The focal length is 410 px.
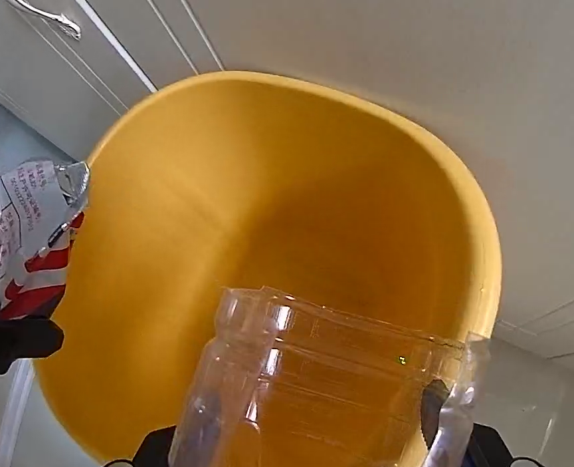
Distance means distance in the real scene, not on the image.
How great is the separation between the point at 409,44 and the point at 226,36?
9.4cm

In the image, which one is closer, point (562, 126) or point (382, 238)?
point (562, 126)

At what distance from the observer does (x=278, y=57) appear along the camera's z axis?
0.188 metres

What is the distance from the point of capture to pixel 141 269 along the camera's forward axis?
0.936 ft

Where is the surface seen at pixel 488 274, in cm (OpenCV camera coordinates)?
(8.2, 1.5, 15.2)

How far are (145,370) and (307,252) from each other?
0.609 ft

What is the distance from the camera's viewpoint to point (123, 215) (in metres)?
0.248

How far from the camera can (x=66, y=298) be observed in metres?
0.214

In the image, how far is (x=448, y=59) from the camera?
135mm

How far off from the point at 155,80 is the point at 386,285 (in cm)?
24.5

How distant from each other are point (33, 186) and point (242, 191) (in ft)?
0.697

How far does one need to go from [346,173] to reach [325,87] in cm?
7.3

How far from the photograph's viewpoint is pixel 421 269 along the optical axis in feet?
0.800

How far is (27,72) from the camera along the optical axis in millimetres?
339

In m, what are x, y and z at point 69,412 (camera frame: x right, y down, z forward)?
(-0.114, 0.086, 0.173)

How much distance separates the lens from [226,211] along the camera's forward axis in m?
0.346

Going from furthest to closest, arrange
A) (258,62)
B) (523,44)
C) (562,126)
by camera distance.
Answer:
(258,62) > (562,126) > (523,44)

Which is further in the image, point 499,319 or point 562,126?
point 499,319

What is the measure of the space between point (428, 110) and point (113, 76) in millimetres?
239

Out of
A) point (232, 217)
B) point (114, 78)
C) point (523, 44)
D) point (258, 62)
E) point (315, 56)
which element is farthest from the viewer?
point (232, 217)

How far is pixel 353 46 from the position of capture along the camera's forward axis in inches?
6.13

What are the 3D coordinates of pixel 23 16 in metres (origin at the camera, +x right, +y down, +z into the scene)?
(-0.199, -0.169, 0.228)

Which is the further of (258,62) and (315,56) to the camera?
(258,62)
